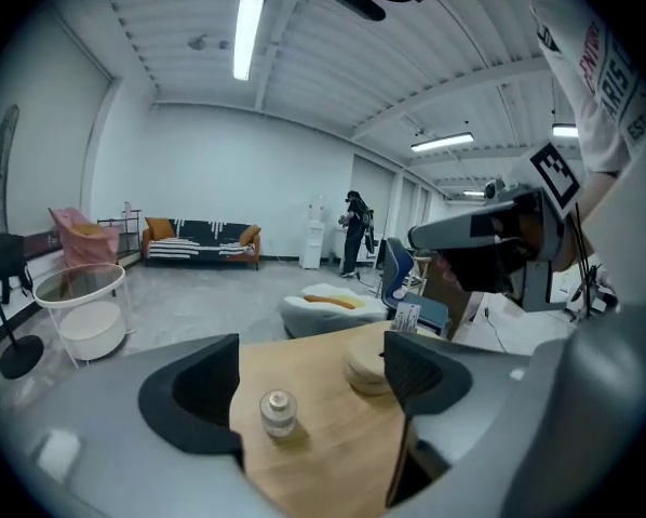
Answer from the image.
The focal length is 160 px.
> Can you tell how far the spot at <247, 224> is from the camera?
A: 21.3 feet
B: 13.9 feet
C: 9.1 feet
D: 6.0 feet
C: 9.1 feet
> From where the camera sits, does the spot at <192, 257> lie nearer than the spot at <430, 203>?
A: No
B: Yes
B: Yes
> Can you tell if the spot at <328, 243> is more than 25 feet away from the camera?
A: Yes
B: No
B: No
> Calculate the distance from the spot at <330, 257> to the spot at <228, 239>.
A: 1.8 feet
B: 13.9 feet
C: 3.5 feet
D: 7.0 feet
D: 7.0 feet
